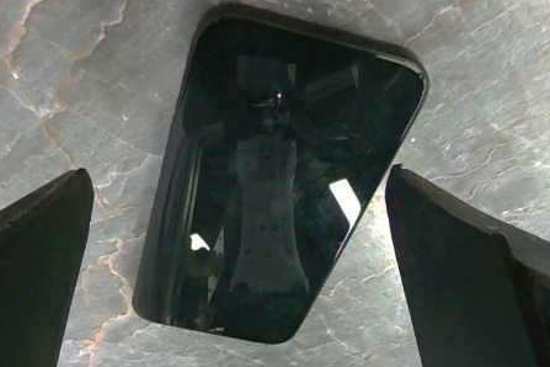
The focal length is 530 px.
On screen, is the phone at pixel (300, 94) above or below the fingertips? above
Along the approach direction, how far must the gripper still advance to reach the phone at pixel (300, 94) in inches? 1 inch
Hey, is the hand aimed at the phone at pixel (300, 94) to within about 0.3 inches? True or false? false
